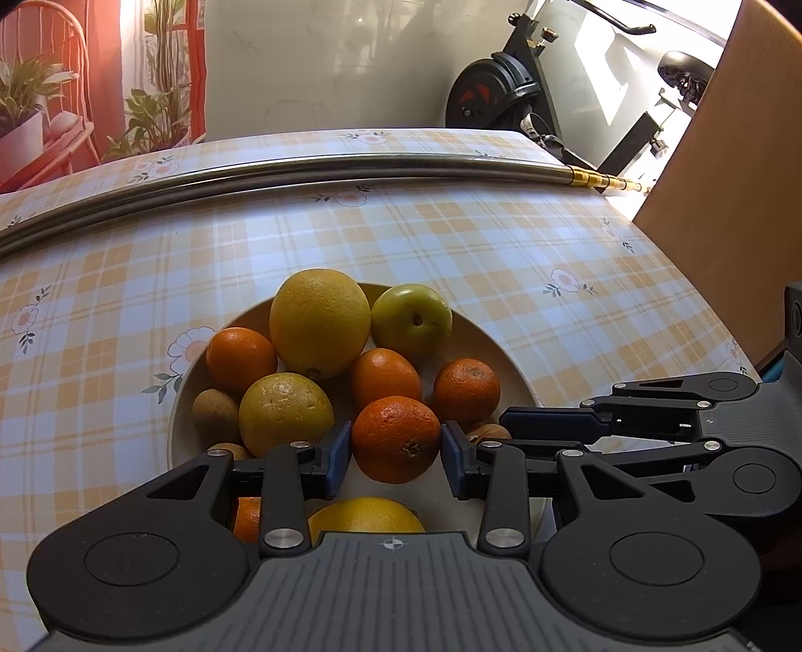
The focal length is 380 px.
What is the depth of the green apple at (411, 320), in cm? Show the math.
Actual size ≈ 4.5 cm
Endpoints: (374, 304), (448, 336)
Apparent size = √((448 - 374)² + (336 - 304)²) = 81 px
Distance from the camera = focal length × actual size / apparent size = 380 × 4.5 / 81 = 21.1 cm
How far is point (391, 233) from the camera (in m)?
0.32
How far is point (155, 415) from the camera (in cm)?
18.2
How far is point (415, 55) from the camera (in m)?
1.18
